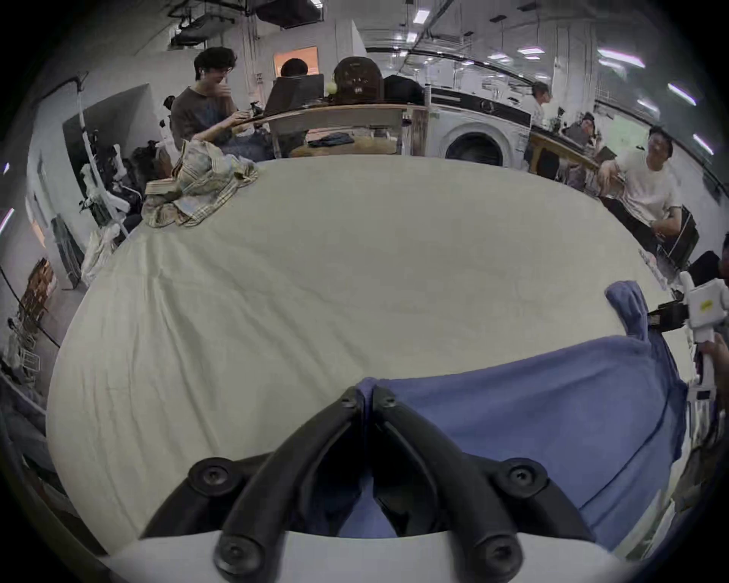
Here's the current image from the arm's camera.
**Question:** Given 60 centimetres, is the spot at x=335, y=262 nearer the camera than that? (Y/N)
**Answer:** Y

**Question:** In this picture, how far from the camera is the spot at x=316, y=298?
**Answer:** Approx. 22.6 centimetres

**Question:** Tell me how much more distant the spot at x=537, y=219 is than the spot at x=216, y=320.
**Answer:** Approx. 14.5 centimetres

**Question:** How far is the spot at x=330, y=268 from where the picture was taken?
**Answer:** Approx. 25.6 centimetres

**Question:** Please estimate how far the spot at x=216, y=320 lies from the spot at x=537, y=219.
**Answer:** Approx. 59.0 centimetres

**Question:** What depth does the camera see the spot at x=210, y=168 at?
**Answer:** Approx. 36.9 centimetres

